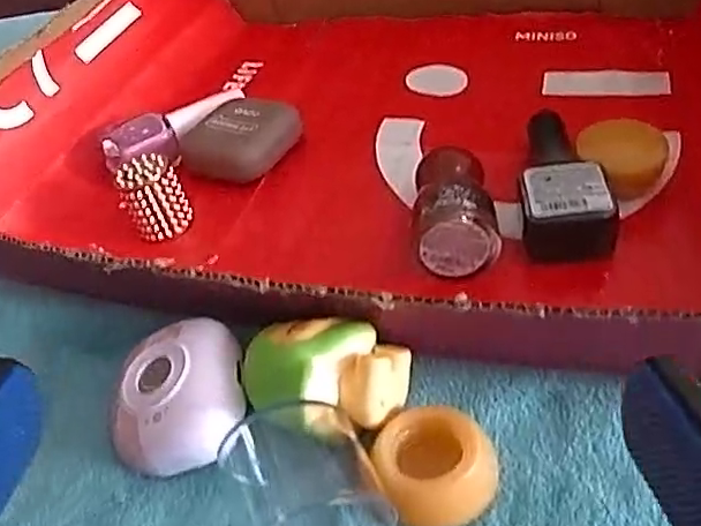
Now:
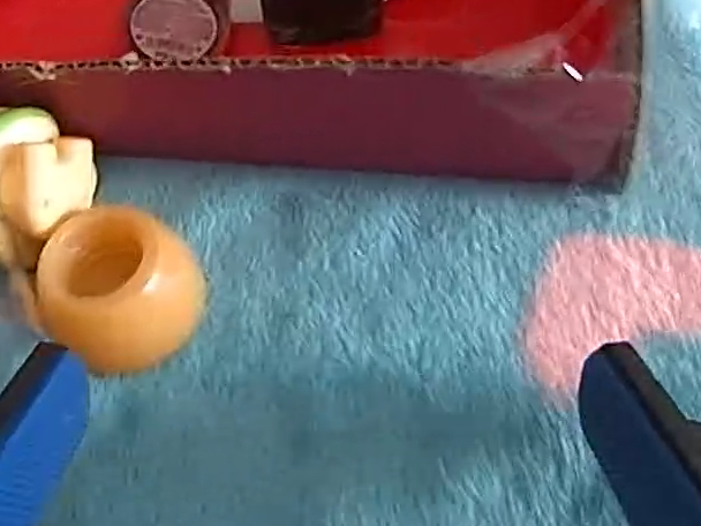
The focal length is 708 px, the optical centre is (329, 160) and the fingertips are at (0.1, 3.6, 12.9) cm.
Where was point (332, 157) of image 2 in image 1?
[584, 361]
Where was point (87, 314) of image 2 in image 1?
[421, 491]
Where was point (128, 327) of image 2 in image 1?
[453, 501]
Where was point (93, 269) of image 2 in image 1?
[420, 456]
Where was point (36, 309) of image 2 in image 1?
[382, 487]
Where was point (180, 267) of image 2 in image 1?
[489, 457]
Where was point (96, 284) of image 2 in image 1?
[427, 469]
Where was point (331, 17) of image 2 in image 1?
[580, 243]
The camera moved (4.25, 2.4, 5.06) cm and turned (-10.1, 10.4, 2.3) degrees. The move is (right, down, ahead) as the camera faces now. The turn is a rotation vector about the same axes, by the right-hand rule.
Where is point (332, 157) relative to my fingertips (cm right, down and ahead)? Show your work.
Match in image 1: (584, 361)
Lens distortion: too large to triangulate
Depth ~ 16.5 cm
Right of the camera = (x - centre x) * depth / focal length = (332 - 329) * 16.5 / 708 = 0.1 cm
Down from the camera = (y - centre y) * depth / focal length = (157 - 160) * 16.5 / 708 = -0.1 cm
From the fingertips = (right, down, depth) - fingertips = (0.1, -0.1, 16.5) - (0.1, 3.6, 12.9) = (0.0, -3.7, 3.6) cm
Is that point where the fingertips would close? no
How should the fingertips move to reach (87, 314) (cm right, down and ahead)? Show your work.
Match in image 1: (421, 491)
Lens distortion: too large to triangulate
Depth ~ 13.0 cm
Right of the camera ~ -4.7 cm
Down from the camera ~ 3.0 cm
From the fingertips = (right, down, depth) - fingertips = (-4.7, 3.0, 13.0) - (0.1, 3.6, 12.9) = (-4.8, -0.6, 0.1) cm
Is that point where the fingertips would close? maybe
